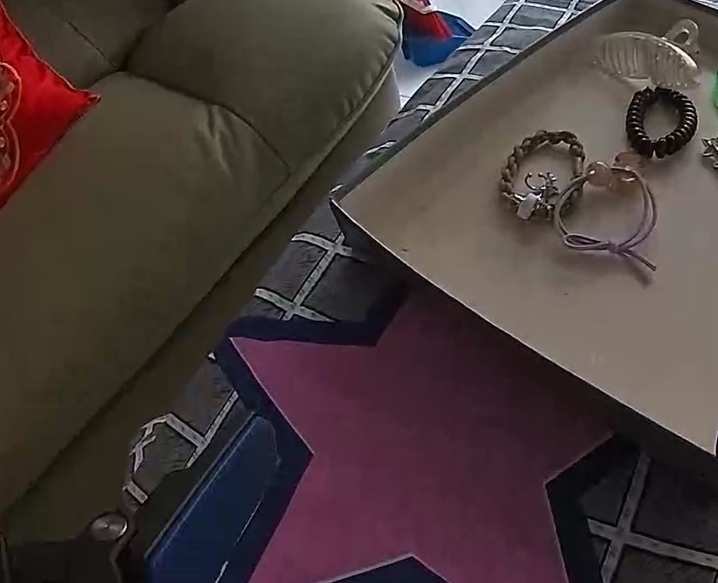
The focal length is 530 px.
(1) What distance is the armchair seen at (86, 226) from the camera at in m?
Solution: 0.521
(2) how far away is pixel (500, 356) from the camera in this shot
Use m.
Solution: 0.210
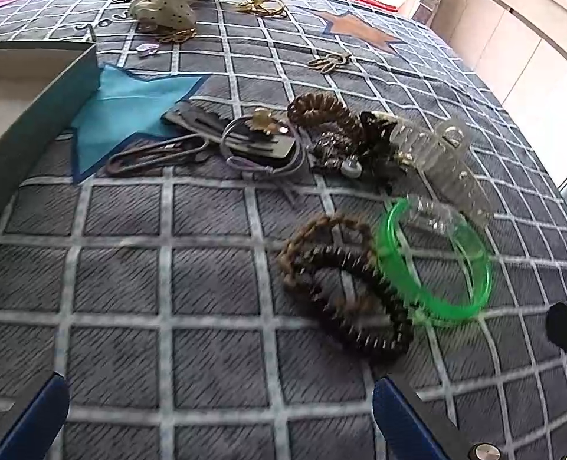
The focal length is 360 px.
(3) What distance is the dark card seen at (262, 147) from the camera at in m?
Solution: 0.207
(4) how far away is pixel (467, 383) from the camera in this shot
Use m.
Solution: 0.158
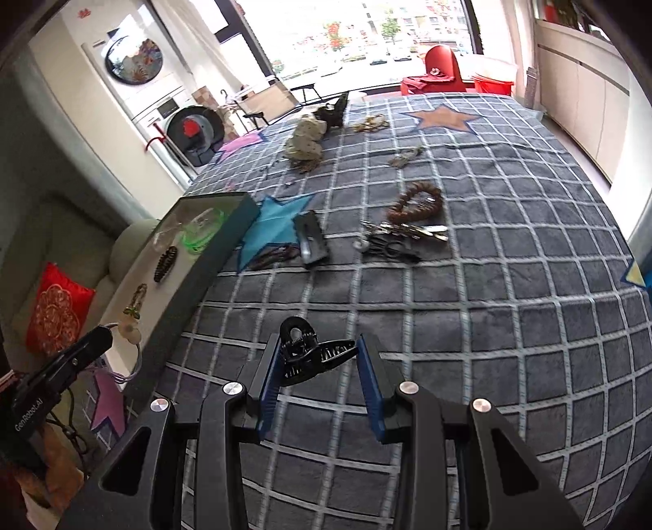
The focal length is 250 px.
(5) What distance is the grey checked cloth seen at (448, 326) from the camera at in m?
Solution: 0.160
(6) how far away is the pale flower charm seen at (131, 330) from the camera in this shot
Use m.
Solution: 0.150
